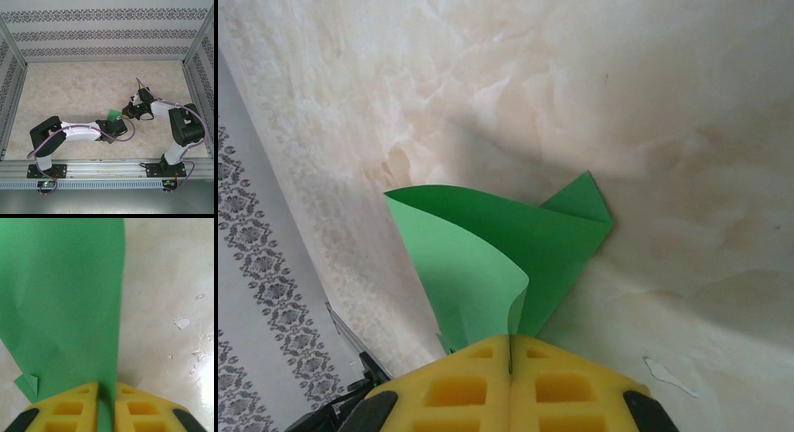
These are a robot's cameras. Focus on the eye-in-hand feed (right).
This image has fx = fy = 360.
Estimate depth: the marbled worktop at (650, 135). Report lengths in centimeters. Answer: 8 cm
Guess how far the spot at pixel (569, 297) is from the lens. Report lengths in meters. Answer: 0.13 m
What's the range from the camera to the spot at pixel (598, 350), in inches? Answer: 5 in
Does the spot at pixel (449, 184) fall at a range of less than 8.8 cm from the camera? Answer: no
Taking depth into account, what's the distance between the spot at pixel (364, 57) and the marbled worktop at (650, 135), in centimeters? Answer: 16 cm
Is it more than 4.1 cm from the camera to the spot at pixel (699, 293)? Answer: yes
